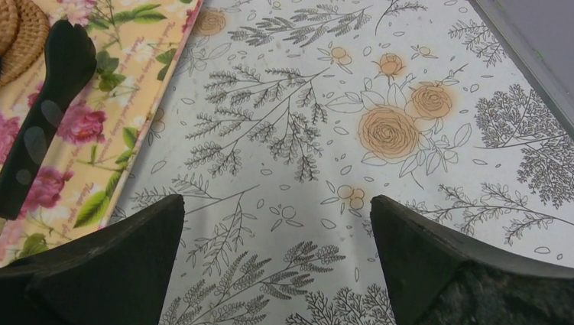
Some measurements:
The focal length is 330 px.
**Question:** Which is closer: pixel column 167, row 209, pixel column 555, row 245?
**Answer:** Pixel column 167, row 209.

**Question:** please estimate depth for pixel column 22, row 156
(in centimeters)
**Answer:** Approx. 17.3 centimeters.

**Question:** Depth reading at pixel column 244, row 69? (in centimeters)
**Answer:** Approx. 23.8 centimeters.

**Question:** I'd like the distance from the camera to pixel column 448, row 34. (in centimeters)
**Answer:** Approx. 25.2 centimeters.

**Question:** What's the camera's distance to pixel column 41, row 131? (in centimeters)
**Answer:** Approx. 18.4 centimeters.

**Question:** Tell me how far into the scene pixel column 260, row 281 sits, measured from the camera. (in centimeters)
**Answer:** Approx. 18.2 centimeters.

